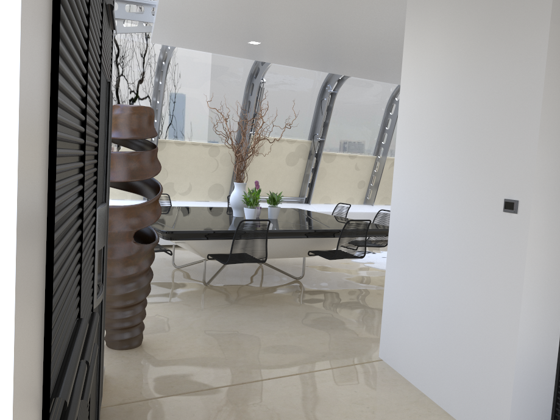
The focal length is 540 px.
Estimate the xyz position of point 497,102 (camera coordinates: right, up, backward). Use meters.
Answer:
(1.21, 0.60, -2.99)

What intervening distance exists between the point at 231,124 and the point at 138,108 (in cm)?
533

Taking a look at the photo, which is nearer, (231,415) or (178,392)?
(231,415)

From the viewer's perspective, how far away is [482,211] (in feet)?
10.1

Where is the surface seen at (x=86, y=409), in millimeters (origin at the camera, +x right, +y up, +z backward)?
(-720, -743, -2024)

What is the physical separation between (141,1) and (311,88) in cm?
398

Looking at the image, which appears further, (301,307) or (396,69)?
(396,69)

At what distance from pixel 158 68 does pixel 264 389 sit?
237 inches

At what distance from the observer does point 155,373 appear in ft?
12.0

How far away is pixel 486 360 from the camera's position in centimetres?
300

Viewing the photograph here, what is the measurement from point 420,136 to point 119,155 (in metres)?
2.14

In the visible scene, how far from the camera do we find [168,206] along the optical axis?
301 inches

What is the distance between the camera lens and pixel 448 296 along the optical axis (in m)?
3.38

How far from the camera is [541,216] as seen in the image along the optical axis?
8.97ft

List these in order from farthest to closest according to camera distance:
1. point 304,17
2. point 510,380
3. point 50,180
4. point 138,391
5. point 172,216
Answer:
point 172,216 > point 304,17 > point 138,391 > point 510,380 > point 50,180

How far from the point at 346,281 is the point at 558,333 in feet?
13.7

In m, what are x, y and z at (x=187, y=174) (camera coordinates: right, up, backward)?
(-1.55, 0.60, -9.12)

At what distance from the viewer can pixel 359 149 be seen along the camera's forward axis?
10693 mm

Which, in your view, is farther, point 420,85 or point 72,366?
point 420,85

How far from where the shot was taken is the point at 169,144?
8.76m

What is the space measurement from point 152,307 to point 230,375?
1793 millimetres

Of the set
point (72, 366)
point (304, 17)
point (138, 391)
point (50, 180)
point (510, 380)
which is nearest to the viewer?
point (50, 180)

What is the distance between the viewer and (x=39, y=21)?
0.77m
